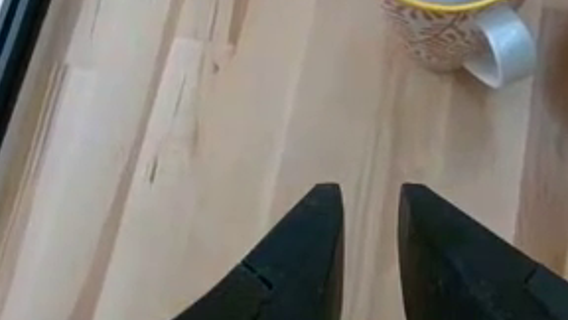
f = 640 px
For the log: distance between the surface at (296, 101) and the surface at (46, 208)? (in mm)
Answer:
166
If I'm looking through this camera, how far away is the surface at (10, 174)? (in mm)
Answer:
412
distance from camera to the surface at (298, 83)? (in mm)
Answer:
384
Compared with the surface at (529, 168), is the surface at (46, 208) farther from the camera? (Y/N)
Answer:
Y
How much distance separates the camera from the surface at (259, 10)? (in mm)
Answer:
400
